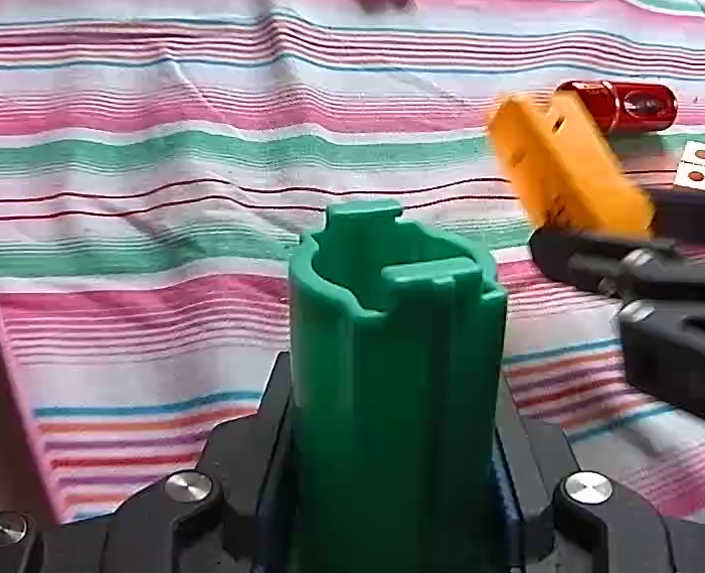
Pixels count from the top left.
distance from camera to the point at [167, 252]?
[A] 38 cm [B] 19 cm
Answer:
B
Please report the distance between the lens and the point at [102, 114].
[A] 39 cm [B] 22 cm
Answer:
B
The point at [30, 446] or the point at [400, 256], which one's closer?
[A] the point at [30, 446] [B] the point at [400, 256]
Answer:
B
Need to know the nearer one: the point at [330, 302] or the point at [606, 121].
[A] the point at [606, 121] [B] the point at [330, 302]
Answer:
B
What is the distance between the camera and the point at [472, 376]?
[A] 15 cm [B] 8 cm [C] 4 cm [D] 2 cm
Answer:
B
